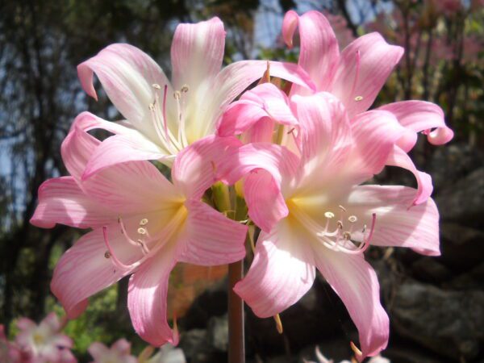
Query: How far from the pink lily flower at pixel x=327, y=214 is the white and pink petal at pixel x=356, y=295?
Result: 4.0 cm
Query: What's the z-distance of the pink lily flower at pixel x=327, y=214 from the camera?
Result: 37.7 cm
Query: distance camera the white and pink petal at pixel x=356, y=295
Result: 35.9 cm
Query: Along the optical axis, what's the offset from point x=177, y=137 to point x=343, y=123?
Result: -5.7 cm
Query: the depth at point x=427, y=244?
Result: 37.2 cm
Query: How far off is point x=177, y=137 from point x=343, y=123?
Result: 9.5 cm
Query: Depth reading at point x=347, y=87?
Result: 38.8 cm
